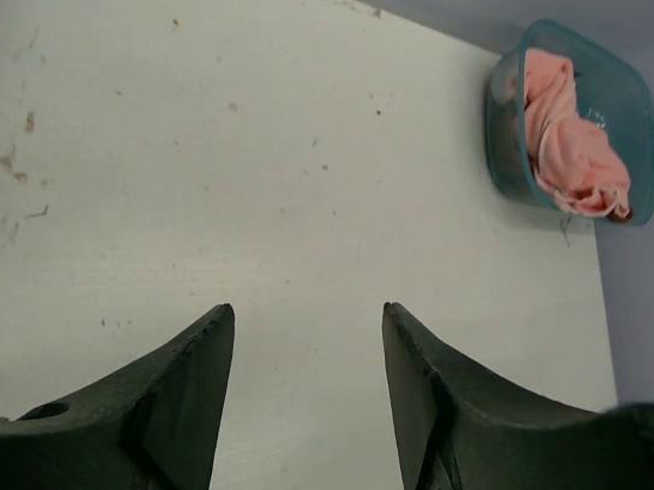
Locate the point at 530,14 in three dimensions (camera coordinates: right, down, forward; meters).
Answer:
(0.277, -0.314, 0.614)

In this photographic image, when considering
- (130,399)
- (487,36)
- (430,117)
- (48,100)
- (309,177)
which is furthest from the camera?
(487,36)

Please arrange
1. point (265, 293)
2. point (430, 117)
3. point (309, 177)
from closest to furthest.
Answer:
point (265, 293), point (309, 177), point (430, 117)

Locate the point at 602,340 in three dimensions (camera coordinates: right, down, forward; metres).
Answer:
(0.435, 0.152, 0.724)

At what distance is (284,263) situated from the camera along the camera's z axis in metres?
0.434

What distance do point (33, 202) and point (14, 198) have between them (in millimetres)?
12

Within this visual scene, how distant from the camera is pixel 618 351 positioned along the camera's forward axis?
0.772m

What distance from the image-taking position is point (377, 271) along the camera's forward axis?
1.616ft

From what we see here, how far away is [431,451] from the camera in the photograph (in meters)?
0.083

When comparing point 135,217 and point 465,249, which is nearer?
point 135,217

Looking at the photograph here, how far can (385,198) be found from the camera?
513 millimetres

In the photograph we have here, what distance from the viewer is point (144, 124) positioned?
1.247 ft

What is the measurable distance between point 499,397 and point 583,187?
0.621m

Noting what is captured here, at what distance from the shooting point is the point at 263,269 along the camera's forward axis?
1.385 feet

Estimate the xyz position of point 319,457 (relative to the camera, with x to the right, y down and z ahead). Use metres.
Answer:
(-0.006, 0.194, 0.427)

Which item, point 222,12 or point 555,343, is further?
point 555,343

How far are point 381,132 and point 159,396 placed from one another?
1.566ft

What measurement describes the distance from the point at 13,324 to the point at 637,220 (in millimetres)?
807

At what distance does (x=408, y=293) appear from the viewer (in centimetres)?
51.2

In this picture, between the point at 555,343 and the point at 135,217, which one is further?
the point at 555,343

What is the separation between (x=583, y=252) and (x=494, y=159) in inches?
10.11

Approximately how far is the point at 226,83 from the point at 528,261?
1.527 feet

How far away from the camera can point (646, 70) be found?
0.738m
